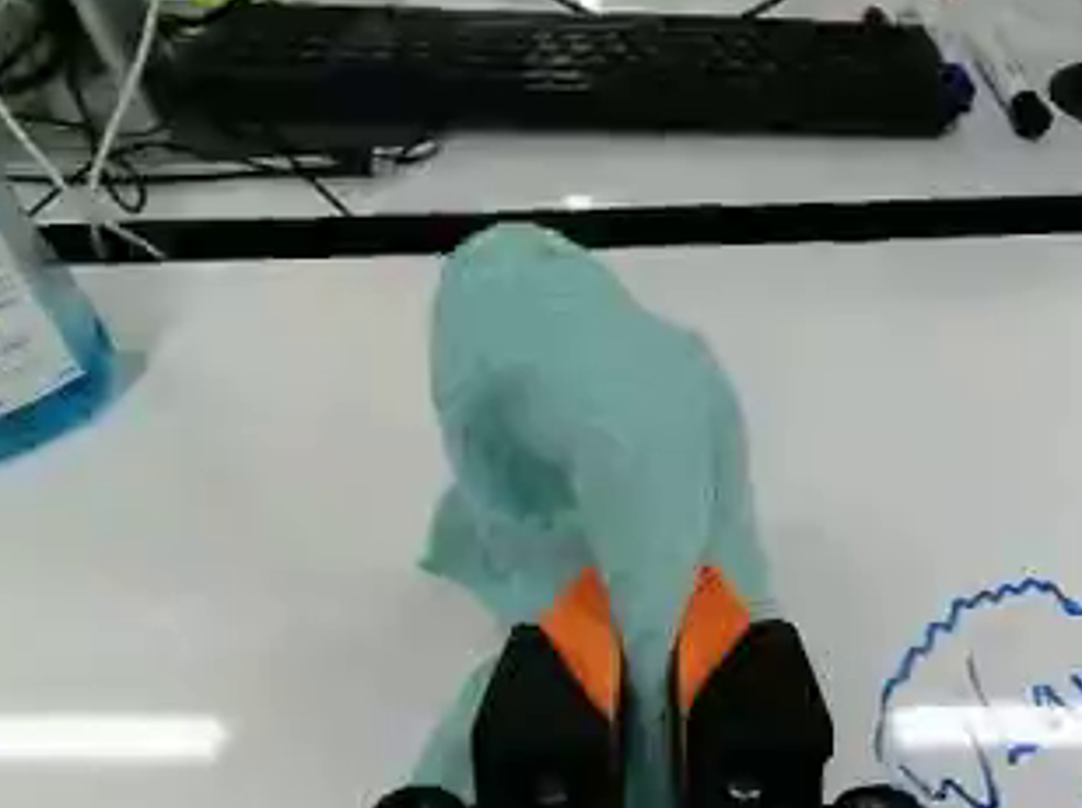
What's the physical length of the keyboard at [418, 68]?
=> 44.2 centimeters
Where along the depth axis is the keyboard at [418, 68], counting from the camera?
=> 45.4 centimeters
